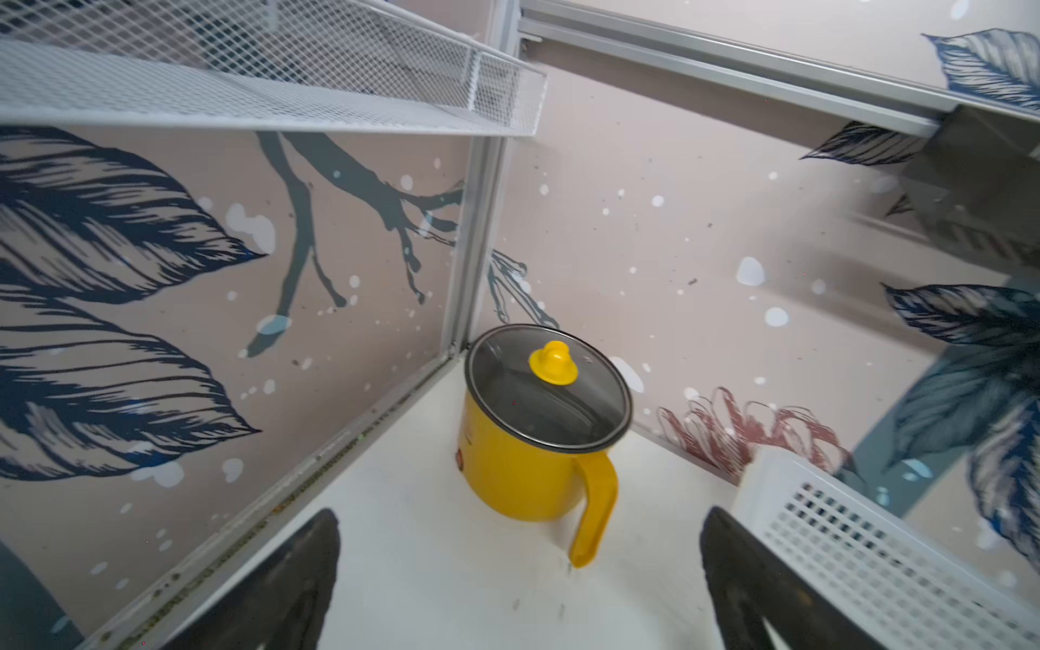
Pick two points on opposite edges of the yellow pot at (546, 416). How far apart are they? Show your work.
Real size ≈ 13.7 cm
Edge pixels: (461, 429), (606, 455)
Size in pixels = sqrt((606 - 461)^2 + (455 - 429)^2) = 147 px
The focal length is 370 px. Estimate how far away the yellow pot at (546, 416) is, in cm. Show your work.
Distance = focal length * real size / size in pixels = 370 * 13.7 / 147 = 34.5 cm
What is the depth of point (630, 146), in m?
0.434
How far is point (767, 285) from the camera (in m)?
0.432
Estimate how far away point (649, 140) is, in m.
0.424
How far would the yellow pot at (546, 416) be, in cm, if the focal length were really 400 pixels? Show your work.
Distance = focal length * real size / size in pixels = 400 * 13.7 / 147 = 37.3 cm
